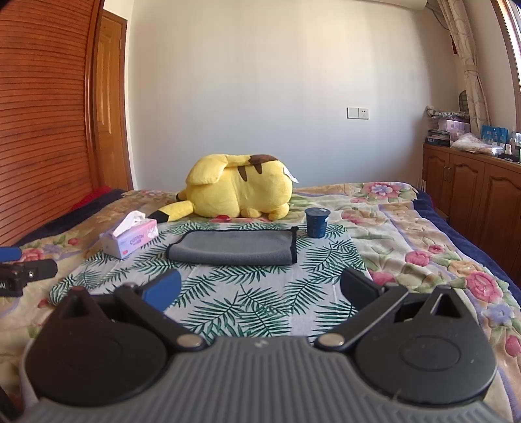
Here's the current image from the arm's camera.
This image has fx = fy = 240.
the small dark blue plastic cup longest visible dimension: 7.8 centimetres
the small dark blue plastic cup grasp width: 5.3 centimetres
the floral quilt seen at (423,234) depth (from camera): 60.2 centimetres
